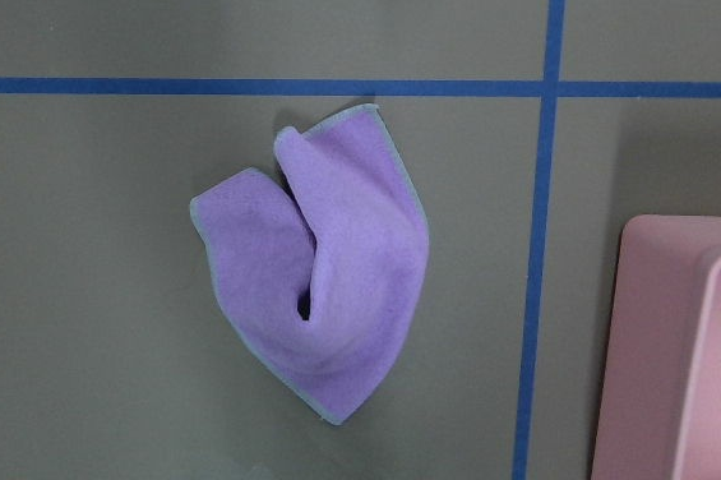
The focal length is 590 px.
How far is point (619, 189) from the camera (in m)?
0.384
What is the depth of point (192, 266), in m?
0.396
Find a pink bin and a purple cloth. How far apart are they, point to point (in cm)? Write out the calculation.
Pink bin: pixel (660, 416), depth ≈ 32.7 cm
Purple cloth: pixel (336, 253), depth ≈ 30.8 cm
Offset in the image plane ≈ 20.4 cm
Depth offset = 32.7 - 30.8 = 1.9 cm
Distance = sqrt(offset in the image plane^2 + depth offset^2) = sqrt(20.4^2 + 1.9^2) = 20.5 cm
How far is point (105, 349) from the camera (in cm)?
40.6
